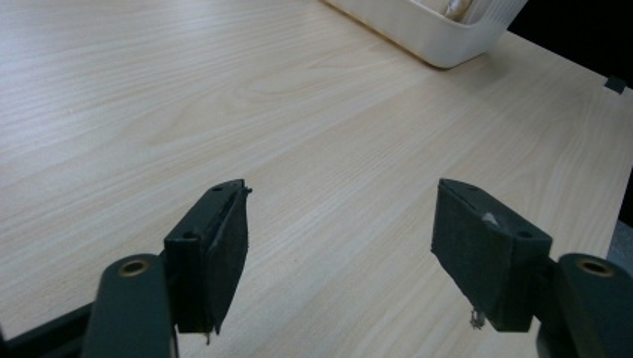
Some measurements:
(1) Would point (259,246) be more than 7 cm from the camera in this shot?
Solution: Yes.
(2) distance from camera to the white tray @ (441,33)? Roughly is fine.
Solution: 31 cm.
(3) Depth ordering question: point (105,66) in front of point (267,291) relative to the camera?
Solution: No.
(4) Depth reading at point (439,46)? Roughly is fine.
Solution: 32 cm.
(5) What's the distance from my viewpoint to point (209,103)? Roughly is fine.
Solution: 23 cm.
(6) Nearer to camera: point (99,54), or point (14,258)?
Solution: Point (14,258).
